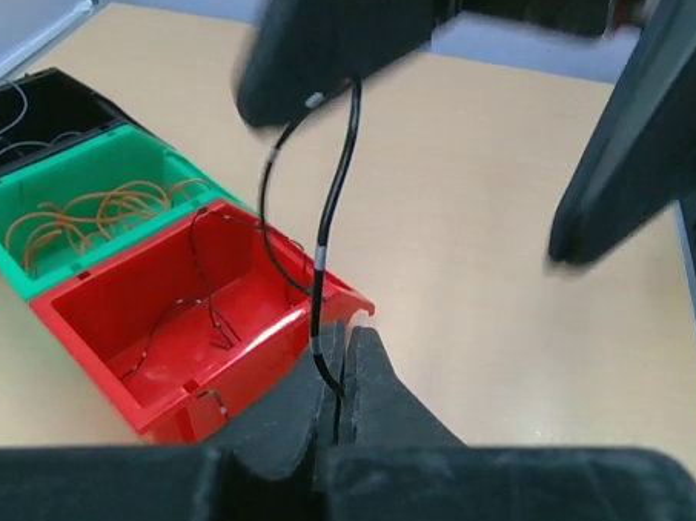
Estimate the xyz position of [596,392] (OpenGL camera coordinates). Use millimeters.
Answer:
(178, -94, -420)

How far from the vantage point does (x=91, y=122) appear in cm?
58.0

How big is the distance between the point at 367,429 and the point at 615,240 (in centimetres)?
4.8

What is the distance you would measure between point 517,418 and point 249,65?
34.6 cm

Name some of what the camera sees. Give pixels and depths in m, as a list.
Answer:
- red bin (208, 331): 0.440 m
- green bin (77, 208): 0.477 m

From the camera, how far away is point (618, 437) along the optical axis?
0.40 meters

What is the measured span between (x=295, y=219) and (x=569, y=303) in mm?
242

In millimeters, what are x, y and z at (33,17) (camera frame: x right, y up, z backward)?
(-380, 293, -741)

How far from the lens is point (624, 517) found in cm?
3.1

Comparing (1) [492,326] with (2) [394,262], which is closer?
(1) [492,326]

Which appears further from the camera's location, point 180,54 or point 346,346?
point 180,54

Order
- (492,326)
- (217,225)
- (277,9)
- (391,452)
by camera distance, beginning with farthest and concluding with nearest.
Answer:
(492,326)
(217,225)
(277,9)
(391,452)

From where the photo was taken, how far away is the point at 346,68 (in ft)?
0.44

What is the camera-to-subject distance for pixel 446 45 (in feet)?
2.49

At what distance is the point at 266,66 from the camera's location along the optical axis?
4.69 inches

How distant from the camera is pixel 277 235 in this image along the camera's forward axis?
0.45 m

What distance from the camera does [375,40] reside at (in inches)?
5.37

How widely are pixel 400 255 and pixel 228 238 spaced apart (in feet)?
0.48
